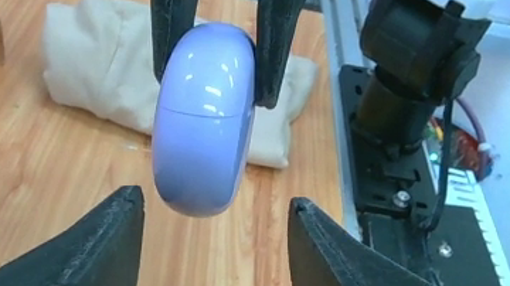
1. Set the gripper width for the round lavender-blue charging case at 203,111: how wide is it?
22 millimeters.
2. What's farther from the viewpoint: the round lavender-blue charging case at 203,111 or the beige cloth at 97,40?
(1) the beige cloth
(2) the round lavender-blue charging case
1
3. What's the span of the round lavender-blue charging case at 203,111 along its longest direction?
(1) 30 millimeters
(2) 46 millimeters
2
